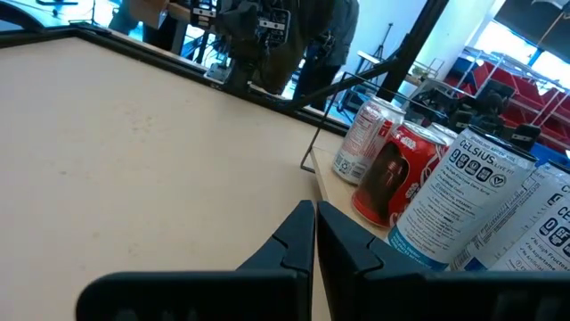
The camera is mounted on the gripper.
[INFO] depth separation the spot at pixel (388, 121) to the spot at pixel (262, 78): 33.9cm
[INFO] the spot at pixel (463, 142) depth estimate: 24.2cm
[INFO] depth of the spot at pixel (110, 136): 40.1cm
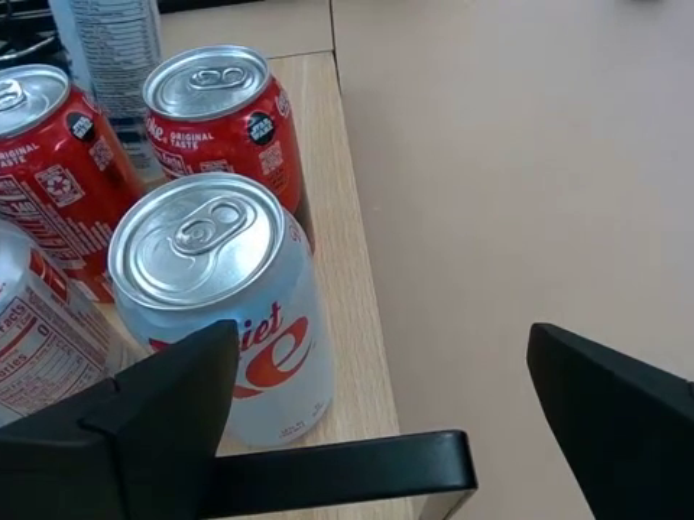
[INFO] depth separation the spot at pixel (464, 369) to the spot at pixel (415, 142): 11.3cm
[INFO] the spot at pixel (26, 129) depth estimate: 19.9cm
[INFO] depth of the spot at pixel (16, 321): 16.5cm
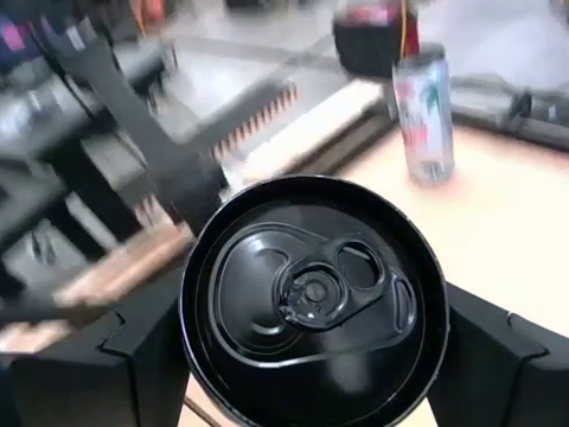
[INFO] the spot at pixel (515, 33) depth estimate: 241.9cm
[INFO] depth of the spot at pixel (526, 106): 52.7cm
